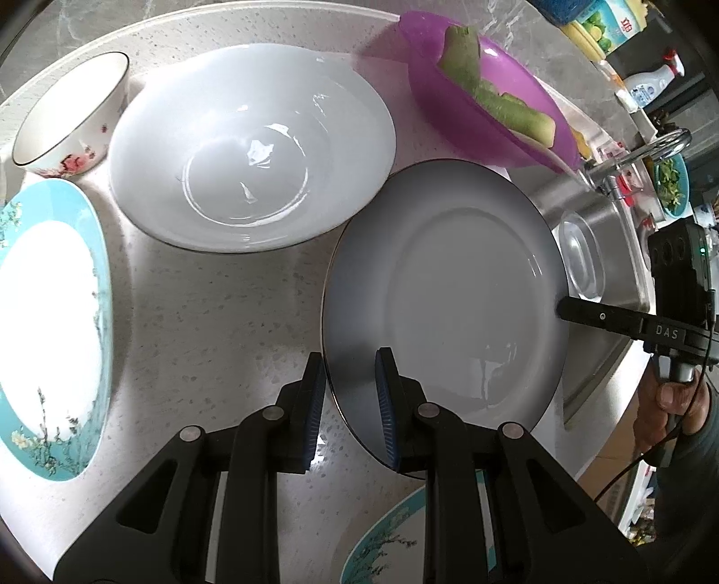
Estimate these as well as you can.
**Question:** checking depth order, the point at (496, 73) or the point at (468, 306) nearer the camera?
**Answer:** the point at (468, 306)

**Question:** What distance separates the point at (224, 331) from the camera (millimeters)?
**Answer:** 163 mm

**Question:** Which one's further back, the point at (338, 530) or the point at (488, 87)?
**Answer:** the point at (488, 87)

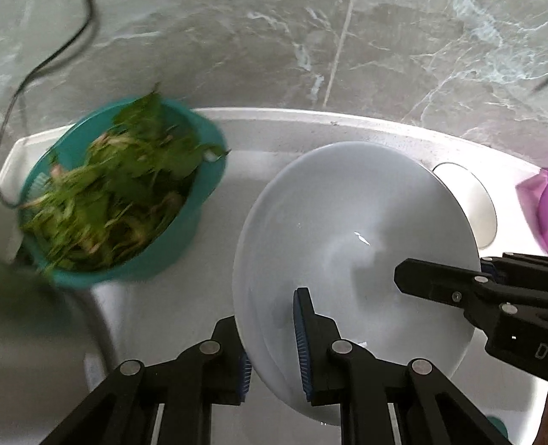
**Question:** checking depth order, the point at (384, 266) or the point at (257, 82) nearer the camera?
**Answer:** the point at (384, 266)

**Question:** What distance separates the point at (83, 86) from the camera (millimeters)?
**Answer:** 273 mm

